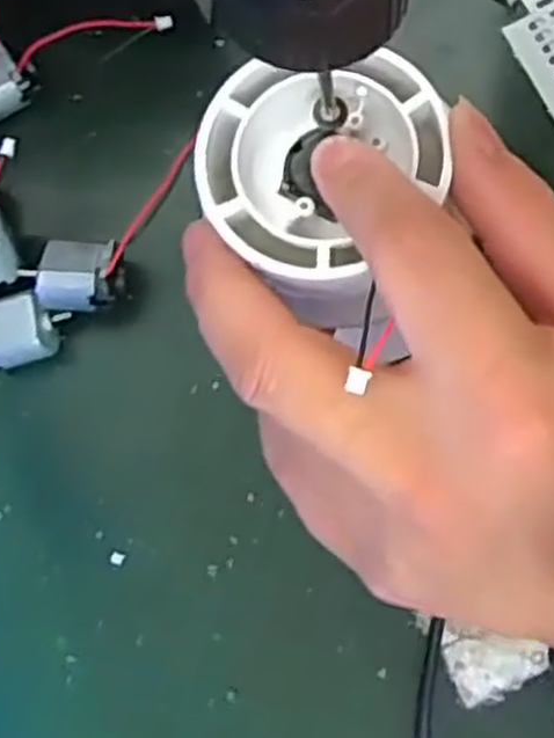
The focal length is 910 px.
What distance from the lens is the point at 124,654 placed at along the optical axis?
0.263 m

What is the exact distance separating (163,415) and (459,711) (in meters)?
0.112

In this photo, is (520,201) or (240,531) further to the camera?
(240,531)

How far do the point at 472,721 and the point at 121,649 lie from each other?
9.3 centimetres

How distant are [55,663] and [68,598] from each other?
1.6 cm

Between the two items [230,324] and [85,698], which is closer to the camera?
[230,324]

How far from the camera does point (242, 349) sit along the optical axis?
17.8 centimetres

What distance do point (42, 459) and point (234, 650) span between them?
75 millimetres

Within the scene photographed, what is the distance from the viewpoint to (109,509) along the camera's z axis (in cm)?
26.9

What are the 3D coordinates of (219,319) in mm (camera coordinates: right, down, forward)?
(-11, -11, 183)

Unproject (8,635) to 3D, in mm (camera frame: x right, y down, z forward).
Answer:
(-68, 67, 268)

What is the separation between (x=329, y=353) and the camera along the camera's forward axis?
0.176 m

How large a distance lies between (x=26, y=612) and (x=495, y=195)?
17.1 cm

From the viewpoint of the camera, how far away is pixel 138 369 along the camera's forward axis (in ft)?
0.914

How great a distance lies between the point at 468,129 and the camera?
0.177 metres

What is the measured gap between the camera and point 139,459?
0.271 meters

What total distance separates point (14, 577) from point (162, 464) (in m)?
0.047

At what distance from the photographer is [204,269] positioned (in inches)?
7.51

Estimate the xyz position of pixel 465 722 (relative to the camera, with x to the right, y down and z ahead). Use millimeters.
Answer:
(49, 88, 247)

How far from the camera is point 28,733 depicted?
0.862 ft

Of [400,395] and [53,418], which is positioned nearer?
[400,395]
